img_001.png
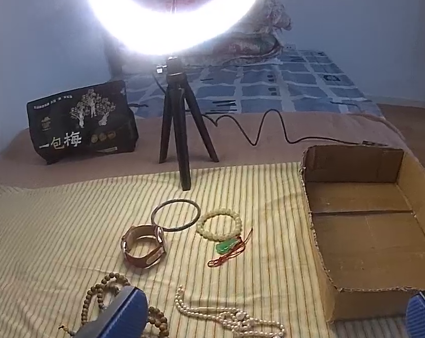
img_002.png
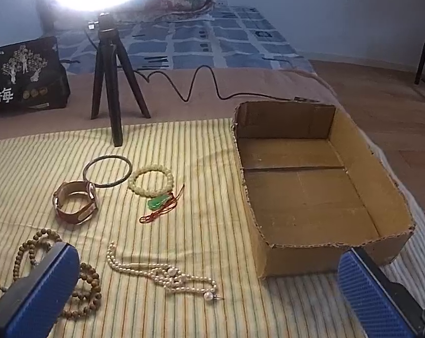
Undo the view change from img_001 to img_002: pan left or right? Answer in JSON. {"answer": "left"}
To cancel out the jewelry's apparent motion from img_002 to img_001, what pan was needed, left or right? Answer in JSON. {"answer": "right"}
